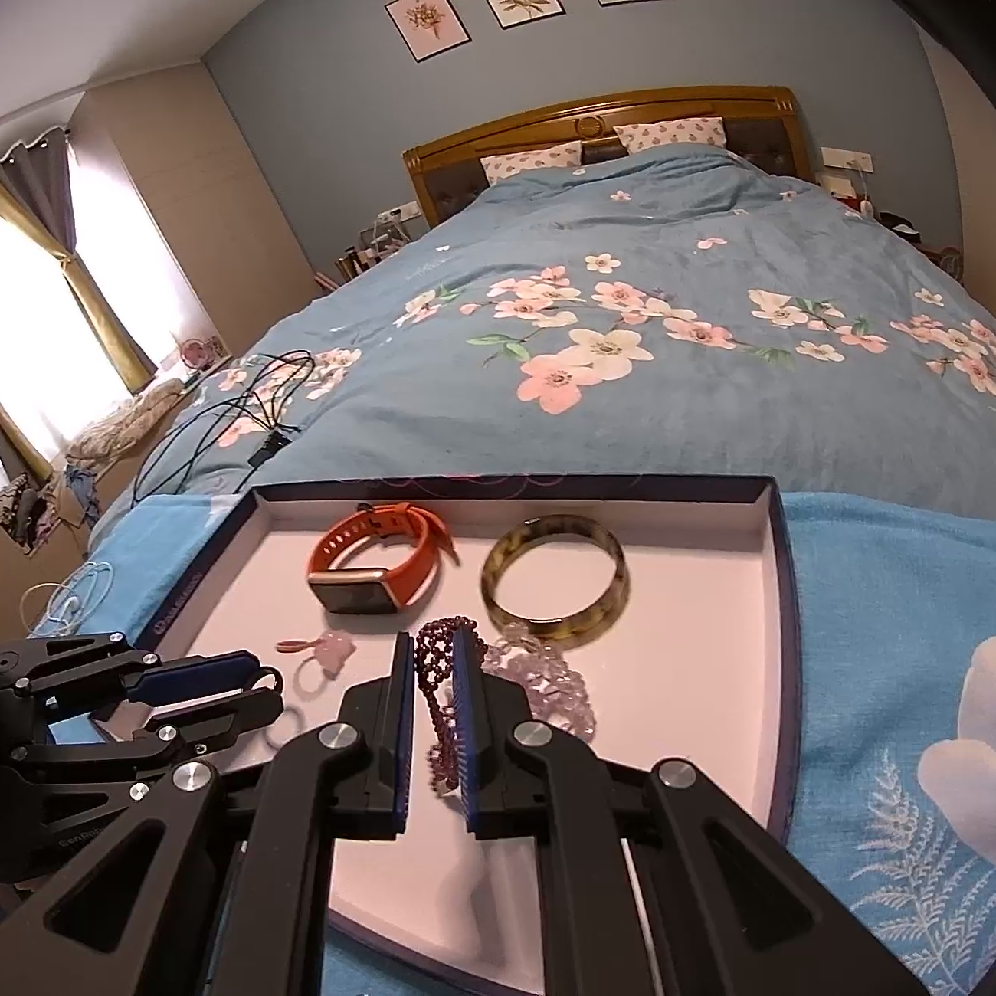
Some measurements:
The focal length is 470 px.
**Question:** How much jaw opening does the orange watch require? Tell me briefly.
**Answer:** Something like 6.8 cm.

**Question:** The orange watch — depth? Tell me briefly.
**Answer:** Estimated at 21.0 cm.

